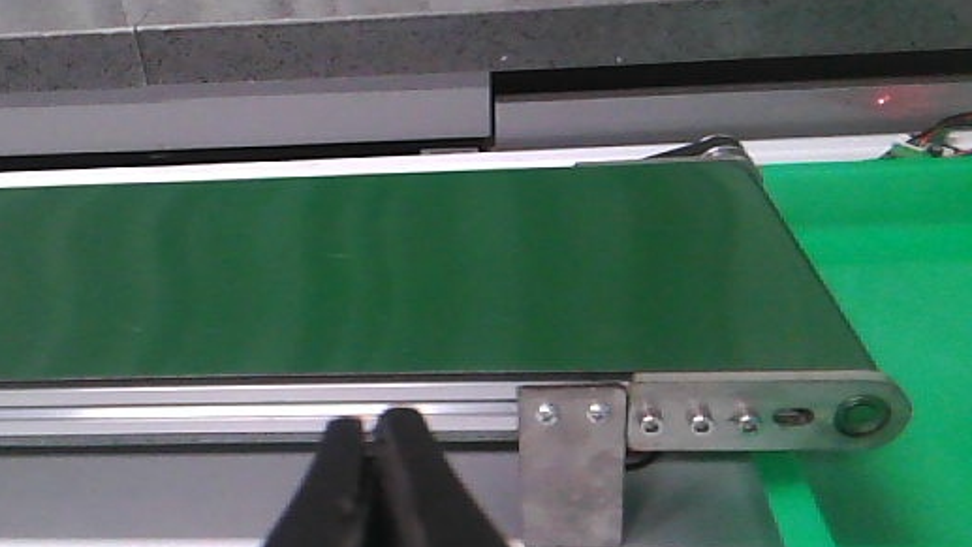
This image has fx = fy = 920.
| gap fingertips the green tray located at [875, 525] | 0.27m. |
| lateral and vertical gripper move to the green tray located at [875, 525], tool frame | Right 0.17m, down 0.13m. |
